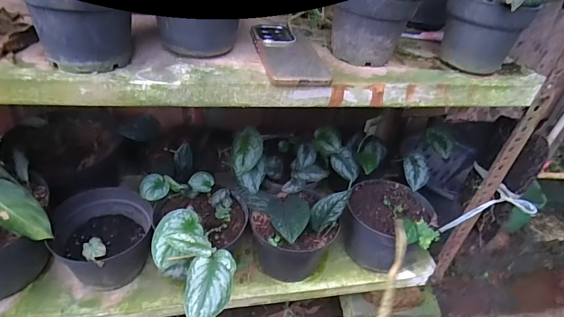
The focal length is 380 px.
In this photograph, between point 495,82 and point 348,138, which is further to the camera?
point 348,138

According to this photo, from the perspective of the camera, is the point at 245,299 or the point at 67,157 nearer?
the point at 245,299

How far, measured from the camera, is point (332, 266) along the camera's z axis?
2.612 ft

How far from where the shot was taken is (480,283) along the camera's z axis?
3.828 feet

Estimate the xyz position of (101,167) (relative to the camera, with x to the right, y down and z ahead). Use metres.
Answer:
(-0.403, 0.021, 0.839)

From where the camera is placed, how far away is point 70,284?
69.6 centimetres

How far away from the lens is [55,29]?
0.377 metres

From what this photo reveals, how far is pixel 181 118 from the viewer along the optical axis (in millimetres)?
1000

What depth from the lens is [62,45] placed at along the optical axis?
388mm

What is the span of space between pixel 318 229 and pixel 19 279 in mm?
542

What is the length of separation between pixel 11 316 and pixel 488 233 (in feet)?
2.796

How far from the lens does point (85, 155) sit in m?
0.819

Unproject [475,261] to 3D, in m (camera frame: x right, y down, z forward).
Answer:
(0.596, 0.317, 1.160)

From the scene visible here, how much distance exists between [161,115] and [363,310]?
675mm

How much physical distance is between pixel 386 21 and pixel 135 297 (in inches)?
24.68

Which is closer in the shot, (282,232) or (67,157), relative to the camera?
(282,232)

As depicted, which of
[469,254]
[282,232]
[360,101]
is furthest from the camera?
[469,254]

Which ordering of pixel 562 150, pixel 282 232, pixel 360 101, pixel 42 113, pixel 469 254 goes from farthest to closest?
pixel 562 150
pixel 469 254
pixel 42 113
pixel 282 232
pixel 360 101

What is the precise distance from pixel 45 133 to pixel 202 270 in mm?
497

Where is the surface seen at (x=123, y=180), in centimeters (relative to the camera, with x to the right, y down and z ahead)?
(-38.1, 5.2, 89.9)

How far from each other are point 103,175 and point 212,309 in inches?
19.51

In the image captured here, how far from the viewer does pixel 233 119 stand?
103.6 cm

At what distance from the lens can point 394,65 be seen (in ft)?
1.750
